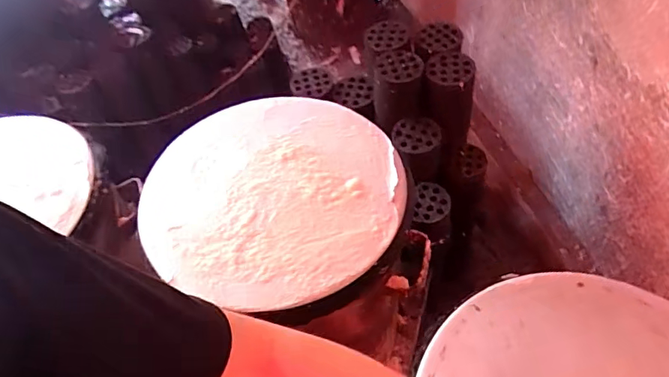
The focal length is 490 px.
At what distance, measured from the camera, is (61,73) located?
138.8 centimetres

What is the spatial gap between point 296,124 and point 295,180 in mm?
121

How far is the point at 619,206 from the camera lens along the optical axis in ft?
4.12

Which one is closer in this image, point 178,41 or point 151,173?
point 151,173

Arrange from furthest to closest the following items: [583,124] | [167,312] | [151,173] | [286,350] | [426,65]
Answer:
[583,124] > [426,65] > [151,173] > [286,350] > [167,312]

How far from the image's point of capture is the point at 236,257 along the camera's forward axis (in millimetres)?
635

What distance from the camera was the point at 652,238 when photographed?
1.14m

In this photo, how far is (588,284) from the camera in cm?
59.5

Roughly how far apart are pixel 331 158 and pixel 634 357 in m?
0.45

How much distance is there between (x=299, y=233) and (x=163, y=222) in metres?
0.20

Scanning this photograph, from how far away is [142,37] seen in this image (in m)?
1.41

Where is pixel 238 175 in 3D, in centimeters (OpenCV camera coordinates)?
(-14.1, -1.9, 71.5)

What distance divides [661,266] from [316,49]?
177.7 centimetres

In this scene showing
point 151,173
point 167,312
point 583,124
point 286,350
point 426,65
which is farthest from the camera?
point 583,124

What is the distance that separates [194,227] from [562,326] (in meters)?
0.48

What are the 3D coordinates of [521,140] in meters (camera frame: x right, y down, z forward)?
(0.647, -0.165, 1.694)

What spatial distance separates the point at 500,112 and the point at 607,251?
25.09 inches

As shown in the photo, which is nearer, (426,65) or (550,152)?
(426,65)

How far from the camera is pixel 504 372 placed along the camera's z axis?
549 mm

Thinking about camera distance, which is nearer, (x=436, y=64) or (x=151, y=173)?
(x=151, y=173)

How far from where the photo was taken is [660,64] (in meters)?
1.01

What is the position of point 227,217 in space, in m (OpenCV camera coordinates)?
(-0.147, 0.040, 0.673)

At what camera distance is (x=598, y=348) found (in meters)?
0.55
